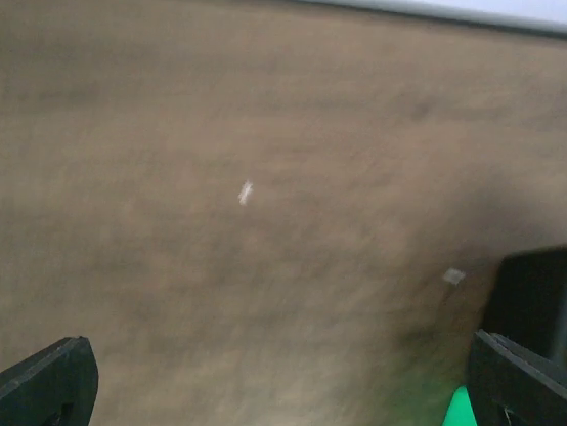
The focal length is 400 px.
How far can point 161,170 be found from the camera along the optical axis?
28.0cm

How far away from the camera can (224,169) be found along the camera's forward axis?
0.965ft

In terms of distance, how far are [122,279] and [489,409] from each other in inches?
8.90

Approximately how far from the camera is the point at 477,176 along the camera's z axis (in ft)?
1.194

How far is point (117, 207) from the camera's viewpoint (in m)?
0.266

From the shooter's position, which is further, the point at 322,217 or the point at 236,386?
the point at 322,217

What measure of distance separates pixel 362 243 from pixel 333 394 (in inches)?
4.42

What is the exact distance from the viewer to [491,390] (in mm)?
84

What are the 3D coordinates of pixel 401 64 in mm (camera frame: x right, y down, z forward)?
(108, -137, 367)

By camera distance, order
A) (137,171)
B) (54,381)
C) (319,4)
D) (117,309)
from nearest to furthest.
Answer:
(54,381) < (117,309) < (137,171) < (319,4)

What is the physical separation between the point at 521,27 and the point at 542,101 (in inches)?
3.67

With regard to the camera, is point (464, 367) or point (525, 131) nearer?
point (464, 367)

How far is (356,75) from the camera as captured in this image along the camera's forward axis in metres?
0.349

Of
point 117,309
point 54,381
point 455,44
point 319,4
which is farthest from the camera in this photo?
point 455,44

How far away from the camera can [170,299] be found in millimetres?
262

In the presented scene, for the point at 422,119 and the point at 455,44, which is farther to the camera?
the point at 455,44

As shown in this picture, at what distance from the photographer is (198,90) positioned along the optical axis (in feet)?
0.990

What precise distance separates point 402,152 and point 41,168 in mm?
275

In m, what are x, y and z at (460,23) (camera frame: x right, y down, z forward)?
(0.180, -0.194, 0.407)

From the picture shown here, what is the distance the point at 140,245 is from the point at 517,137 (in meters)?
0.358

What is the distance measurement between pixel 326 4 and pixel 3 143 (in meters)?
0.282

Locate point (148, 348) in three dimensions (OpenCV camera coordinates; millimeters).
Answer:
(-85, 86, 251)

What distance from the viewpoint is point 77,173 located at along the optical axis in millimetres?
263
